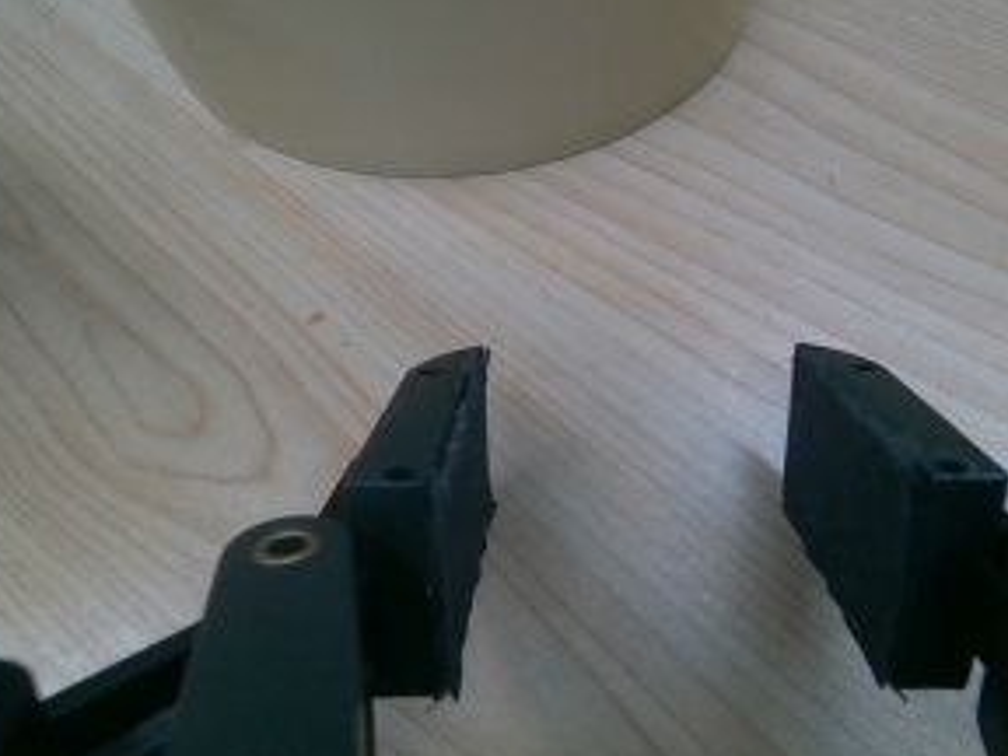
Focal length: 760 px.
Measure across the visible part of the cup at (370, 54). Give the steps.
Real size ≈ 10.5 cm
Edges: (169, 54), (726, 54)
Apparent size = 726 - 169 = 557 px
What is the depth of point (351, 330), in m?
0.125
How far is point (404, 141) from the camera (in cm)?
13.5
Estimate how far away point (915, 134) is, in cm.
14.9
